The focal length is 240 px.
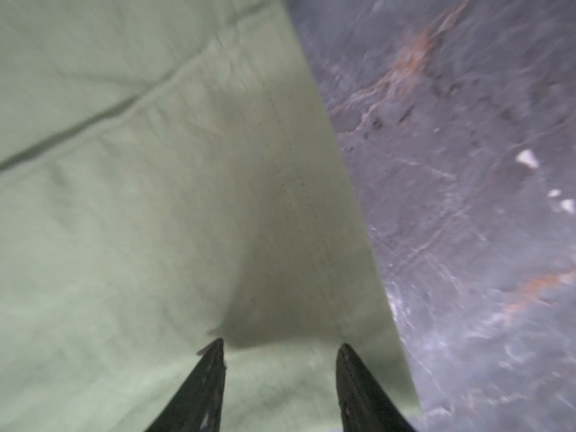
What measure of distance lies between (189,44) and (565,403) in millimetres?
209

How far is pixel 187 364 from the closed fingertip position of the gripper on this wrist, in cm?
4.2

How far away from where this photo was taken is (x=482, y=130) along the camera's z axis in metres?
0.09

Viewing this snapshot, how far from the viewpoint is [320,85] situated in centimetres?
9.2

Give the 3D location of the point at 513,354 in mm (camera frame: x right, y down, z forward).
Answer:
(98, 57, 108)

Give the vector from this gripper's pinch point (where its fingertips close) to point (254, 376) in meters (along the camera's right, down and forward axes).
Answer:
(-0.012, 0.017, 0.015)

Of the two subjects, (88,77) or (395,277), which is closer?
(88,77)

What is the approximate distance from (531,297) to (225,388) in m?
0.14

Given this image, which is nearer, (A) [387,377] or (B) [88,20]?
(B) [88,20]

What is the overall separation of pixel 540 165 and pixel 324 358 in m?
0.11

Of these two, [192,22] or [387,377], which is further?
[387,377]

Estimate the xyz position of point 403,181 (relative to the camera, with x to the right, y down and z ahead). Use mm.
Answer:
(45, -13, 97)

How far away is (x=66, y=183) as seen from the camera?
81 millimetres

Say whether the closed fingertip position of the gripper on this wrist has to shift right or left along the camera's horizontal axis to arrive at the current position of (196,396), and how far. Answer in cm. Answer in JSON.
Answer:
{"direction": "left", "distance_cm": 2.1}

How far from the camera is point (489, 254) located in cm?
10.1

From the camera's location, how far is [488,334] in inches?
4.21

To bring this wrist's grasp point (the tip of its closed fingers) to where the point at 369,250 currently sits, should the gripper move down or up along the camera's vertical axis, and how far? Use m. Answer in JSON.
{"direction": "up", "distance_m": 0.037}

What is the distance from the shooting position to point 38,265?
82 mm

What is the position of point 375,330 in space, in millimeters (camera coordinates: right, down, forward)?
(38, 47, 107)

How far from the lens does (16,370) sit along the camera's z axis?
86 mm

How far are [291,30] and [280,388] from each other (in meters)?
0.14

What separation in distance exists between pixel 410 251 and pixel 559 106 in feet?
0.23

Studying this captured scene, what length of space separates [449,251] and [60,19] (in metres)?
0.17

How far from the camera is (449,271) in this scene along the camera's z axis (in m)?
0.10

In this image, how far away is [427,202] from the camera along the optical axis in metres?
0.10
